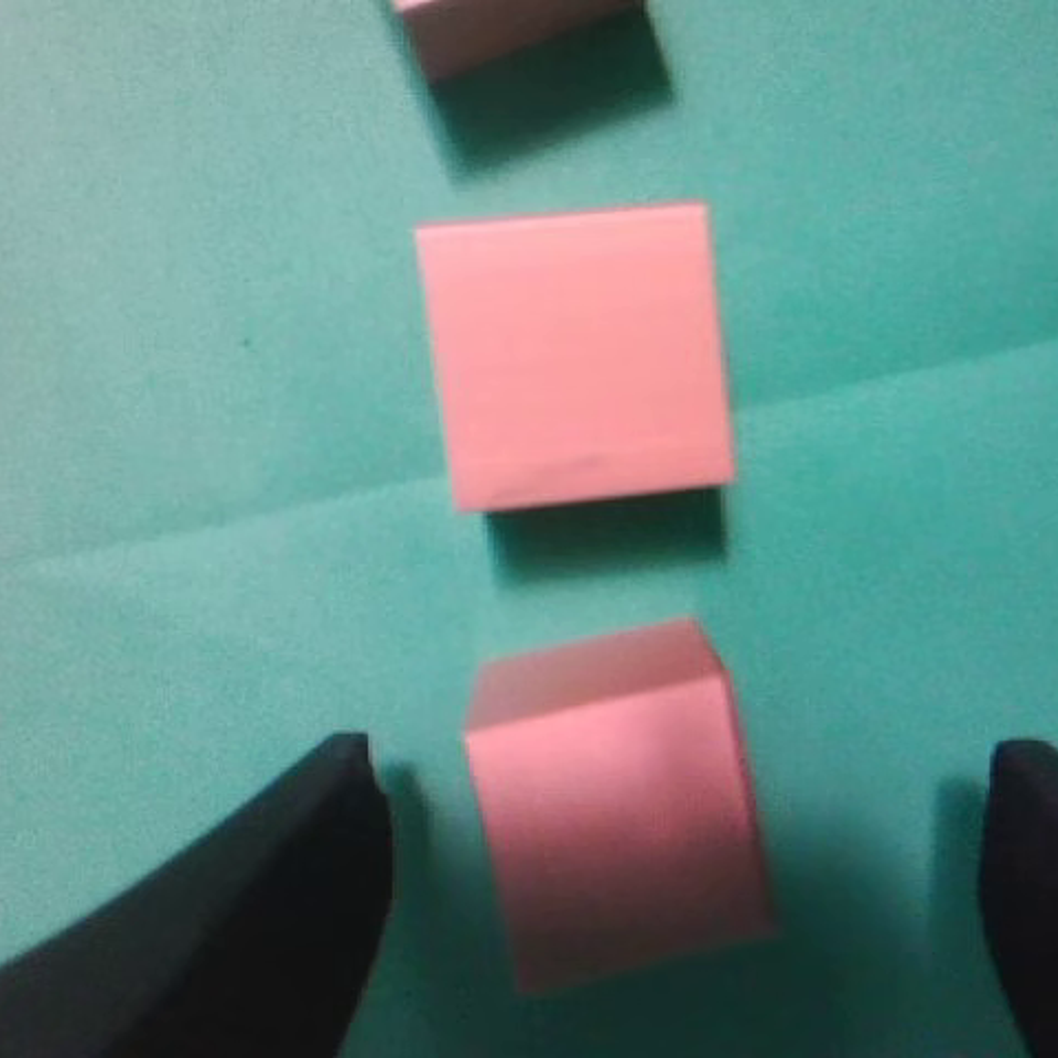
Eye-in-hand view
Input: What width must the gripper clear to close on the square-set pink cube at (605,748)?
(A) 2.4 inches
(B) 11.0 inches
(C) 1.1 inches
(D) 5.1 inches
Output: C
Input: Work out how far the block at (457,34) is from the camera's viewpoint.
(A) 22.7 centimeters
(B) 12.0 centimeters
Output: B
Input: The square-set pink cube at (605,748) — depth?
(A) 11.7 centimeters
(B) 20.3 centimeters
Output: A
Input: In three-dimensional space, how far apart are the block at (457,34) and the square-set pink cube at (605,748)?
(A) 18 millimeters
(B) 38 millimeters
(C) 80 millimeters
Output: C
